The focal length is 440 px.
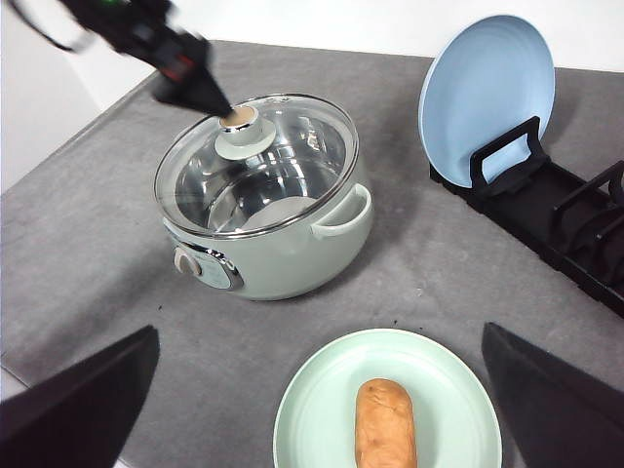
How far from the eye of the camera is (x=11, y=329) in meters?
0.60

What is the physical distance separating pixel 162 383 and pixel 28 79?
1310 mm

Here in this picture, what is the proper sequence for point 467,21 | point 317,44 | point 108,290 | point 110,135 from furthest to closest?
point 317,44 → point 110,135 → point 467,21 → point 108,290

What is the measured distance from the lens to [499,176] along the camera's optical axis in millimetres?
560

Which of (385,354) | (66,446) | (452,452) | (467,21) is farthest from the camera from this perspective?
(467,21)

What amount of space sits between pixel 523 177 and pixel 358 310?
26.9 centimetres

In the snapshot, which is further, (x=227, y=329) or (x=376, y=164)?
(x=376, y=164)

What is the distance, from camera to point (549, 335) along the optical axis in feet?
1.45

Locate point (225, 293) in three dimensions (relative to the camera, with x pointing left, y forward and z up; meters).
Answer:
(0.121, 0.562, -0.078)

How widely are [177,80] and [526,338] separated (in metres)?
0.42

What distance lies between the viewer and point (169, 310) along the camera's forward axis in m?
0.56

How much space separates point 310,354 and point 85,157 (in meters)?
0.62

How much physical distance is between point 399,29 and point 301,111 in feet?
1.25

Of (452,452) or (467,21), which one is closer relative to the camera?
(452,452)

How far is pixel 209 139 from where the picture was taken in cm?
57.3

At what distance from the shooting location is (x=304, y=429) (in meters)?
0.42

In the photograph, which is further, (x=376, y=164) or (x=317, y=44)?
(x=317, y=44)

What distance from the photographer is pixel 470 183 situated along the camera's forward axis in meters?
0.55

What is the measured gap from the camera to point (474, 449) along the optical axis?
0.38 metres

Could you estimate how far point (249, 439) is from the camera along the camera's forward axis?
43.8 cm

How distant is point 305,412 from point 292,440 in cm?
2.8

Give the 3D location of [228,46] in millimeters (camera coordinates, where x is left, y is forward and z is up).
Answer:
(213, 1029, 433)

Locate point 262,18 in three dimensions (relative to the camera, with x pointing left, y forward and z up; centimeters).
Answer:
(12.5, 96.1, 46.6)
